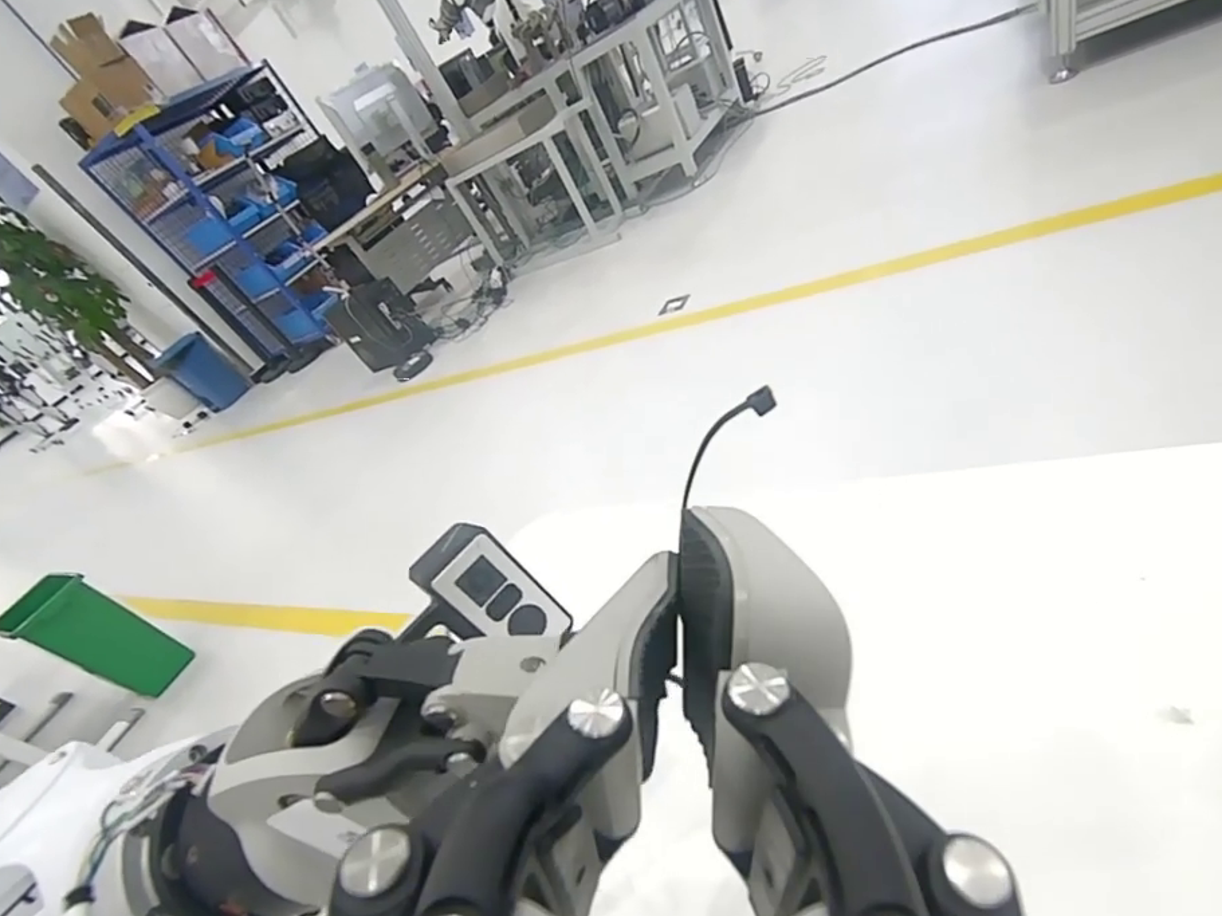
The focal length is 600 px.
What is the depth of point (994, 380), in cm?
147.0
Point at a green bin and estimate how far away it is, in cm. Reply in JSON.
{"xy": [66, 618], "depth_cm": 204.3}
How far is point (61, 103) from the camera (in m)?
3.911
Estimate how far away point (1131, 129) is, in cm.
191.3
